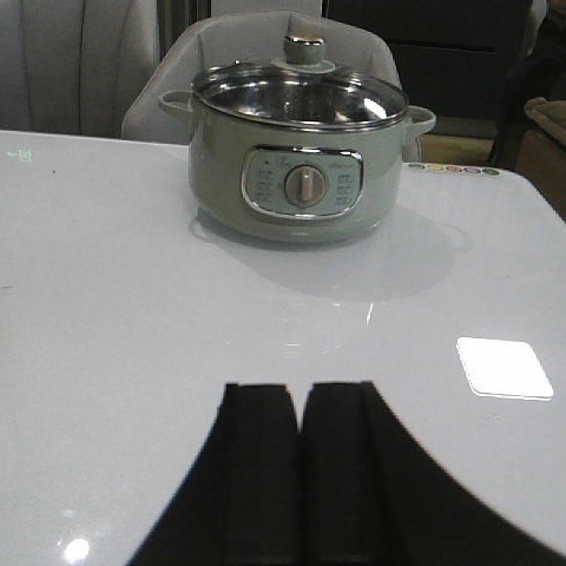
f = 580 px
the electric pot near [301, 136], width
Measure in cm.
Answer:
25.4
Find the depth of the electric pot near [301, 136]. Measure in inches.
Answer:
21.7
